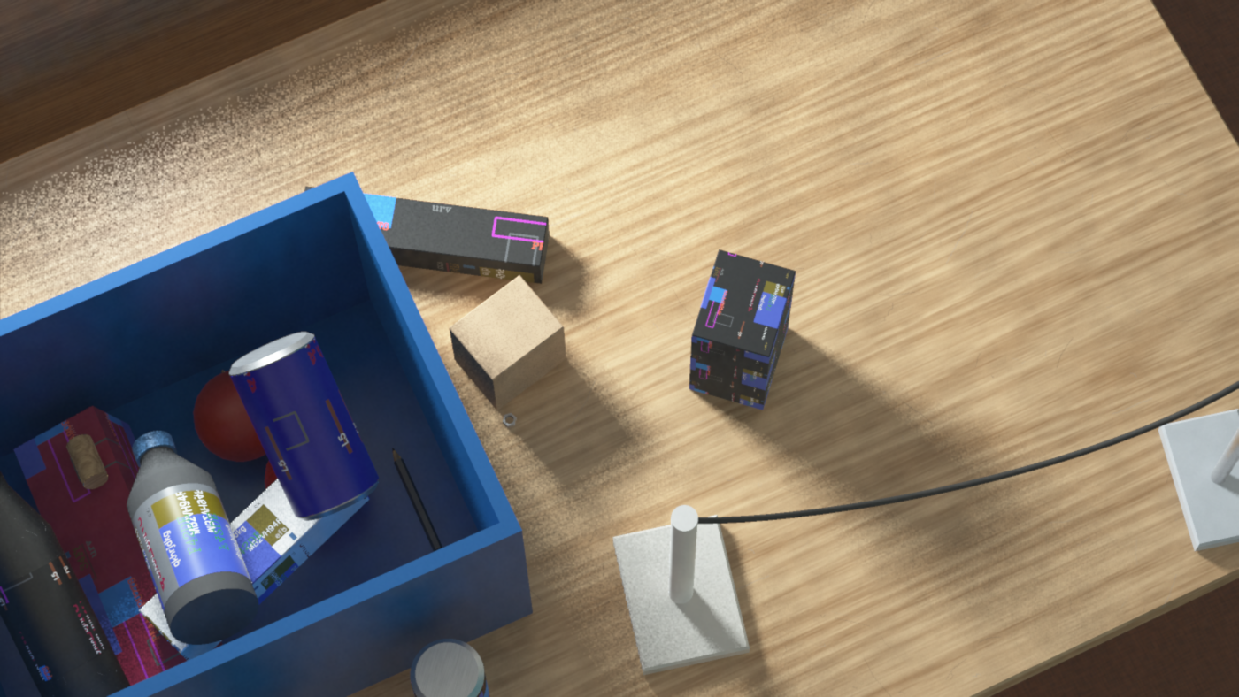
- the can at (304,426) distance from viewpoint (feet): 7
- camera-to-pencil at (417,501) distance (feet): 7
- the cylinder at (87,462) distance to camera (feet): 7
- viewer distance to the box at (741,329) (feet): 7
